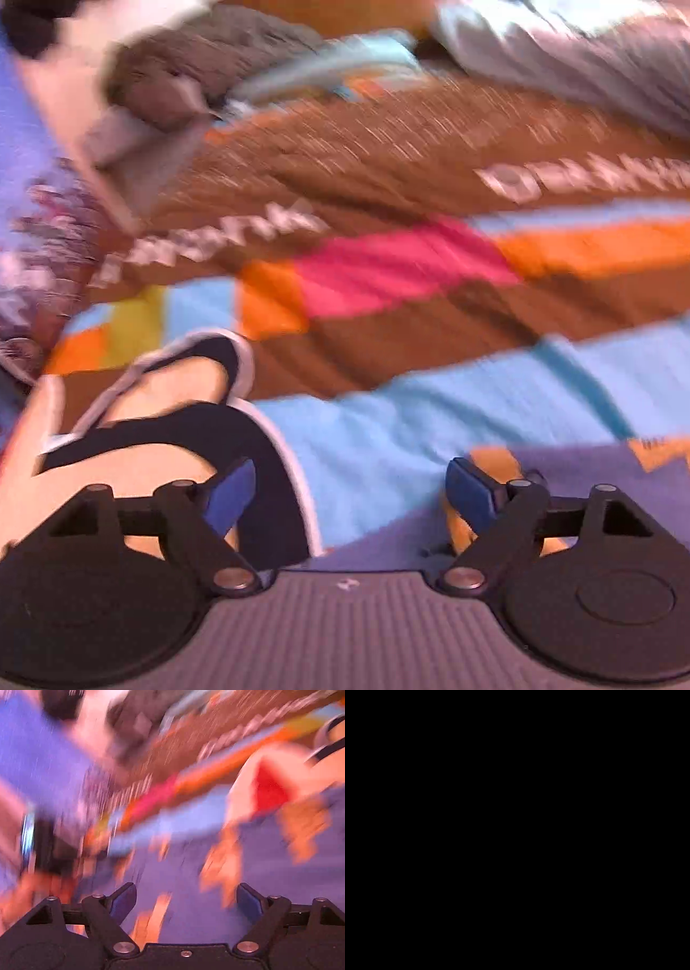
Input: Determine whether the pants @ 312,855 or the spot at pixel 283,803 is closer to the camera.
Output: pants @ 312,855
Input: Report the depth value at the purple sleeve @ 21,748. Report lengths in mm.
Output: 952
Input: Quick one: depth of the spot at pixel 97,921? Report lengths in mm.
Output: 71
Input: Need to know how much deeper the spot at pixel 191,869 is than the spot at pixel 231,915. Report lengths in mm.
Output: 80
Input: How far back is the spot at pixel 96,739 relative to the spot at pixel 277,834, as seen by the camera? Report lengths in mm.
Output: 1324
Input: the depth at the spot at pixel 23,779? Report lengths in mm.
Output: 923
